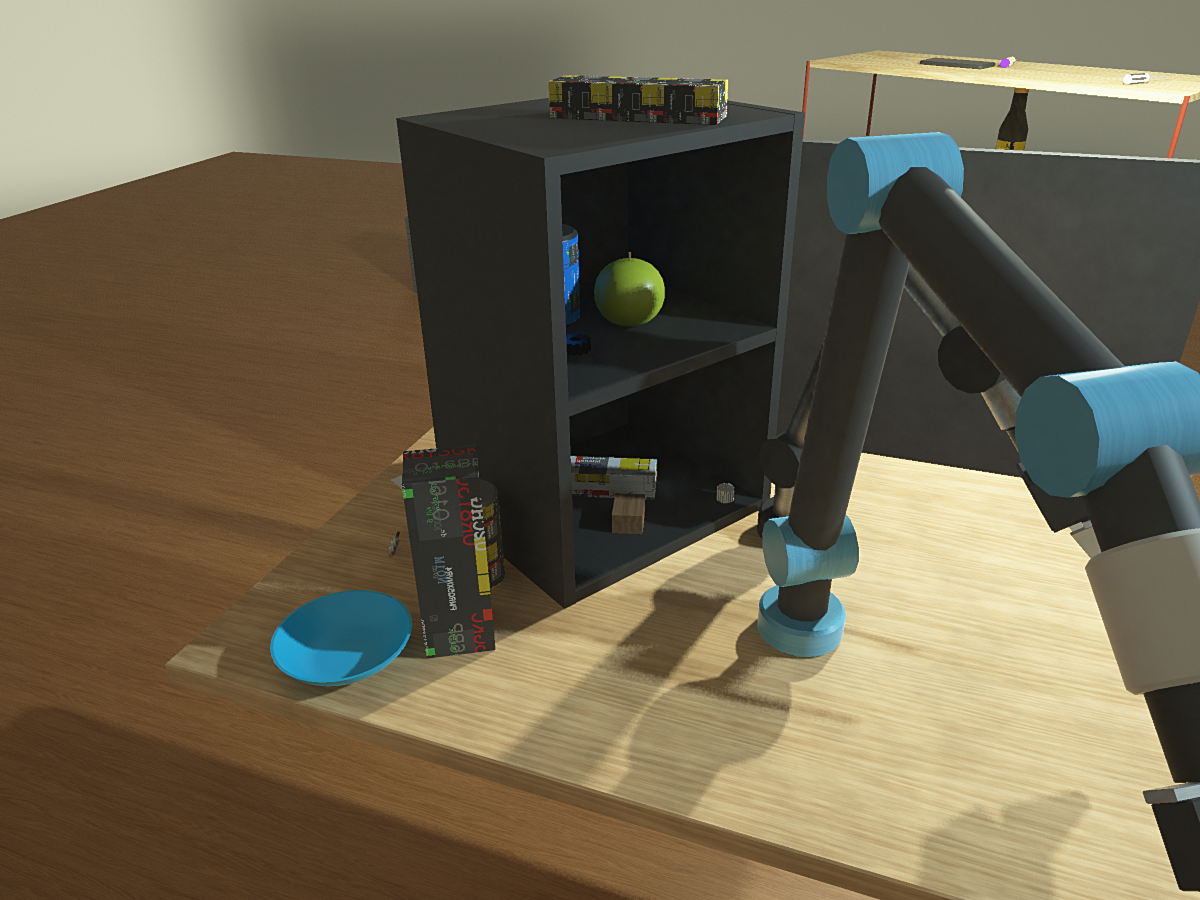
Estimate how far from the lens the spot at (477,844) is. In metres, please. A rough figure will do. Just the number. 1.54
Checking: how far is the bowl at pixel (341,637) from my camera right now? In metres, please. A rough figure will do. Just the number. 0.98
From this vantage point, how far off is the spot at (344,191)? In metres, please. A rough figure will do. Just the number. 5.60
